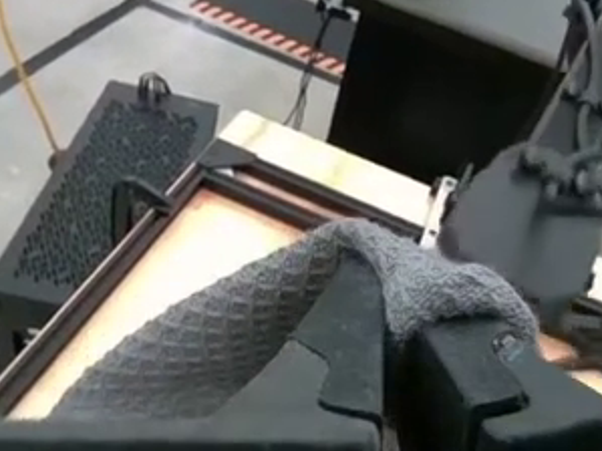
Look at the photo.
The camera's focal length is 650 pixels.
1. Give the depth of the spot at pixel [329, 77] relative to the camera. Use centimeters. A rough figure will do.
Somewhere near 267 centimeters.
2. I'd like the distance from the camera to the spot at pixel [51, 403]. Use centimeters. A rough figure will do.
It's 60 centimeters away.
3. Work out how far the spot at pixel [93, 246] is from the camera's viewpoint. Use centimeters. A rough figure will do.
It's roughly 108 centimeters from the lens.
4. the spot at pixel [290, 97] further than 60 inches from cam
yes
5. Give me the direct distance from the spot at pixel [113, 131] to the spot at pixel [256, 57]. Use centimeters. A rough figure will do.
approx 150 centimeters
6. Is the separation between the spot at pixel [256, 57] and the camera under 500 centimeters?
yes
